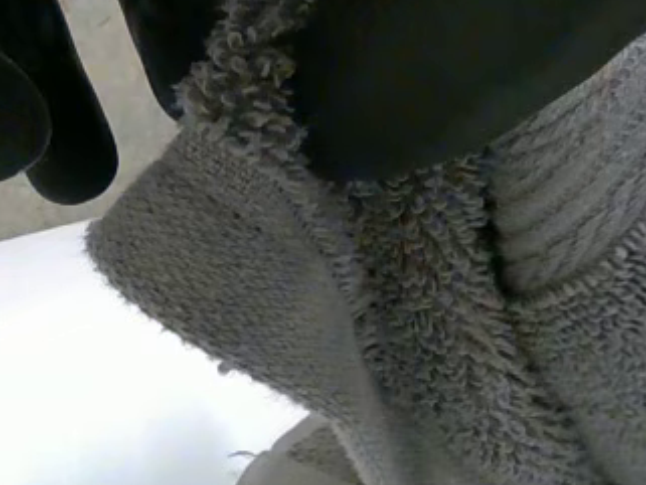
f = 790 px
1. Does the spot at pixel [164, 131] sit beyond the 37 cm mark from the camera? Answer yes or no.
Yes
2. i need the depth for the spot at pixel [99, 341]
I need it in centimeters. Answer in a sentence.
In camera coordinates, the spot at pixel [99, 341] has a depth of 41.2 cm.
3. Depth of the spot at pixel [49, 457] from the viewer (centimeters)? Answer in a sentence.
Seen from the camera, the spot at pixel [49, 457] lies at a depth of 31.9 cm.
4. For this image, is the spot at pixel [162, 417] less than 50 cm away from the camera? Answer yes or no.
Yes
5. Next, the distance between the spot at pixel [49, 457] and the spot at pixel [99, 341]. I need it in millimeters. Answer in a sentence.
The spot at pixel [49, 457] and the spot at pixel [99, 341] sit about 101 mm from each other.
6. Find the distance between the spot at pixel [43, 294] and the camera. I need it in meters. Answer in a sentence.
The depth of the spot at pixel [43, 294] is 0.489 m.
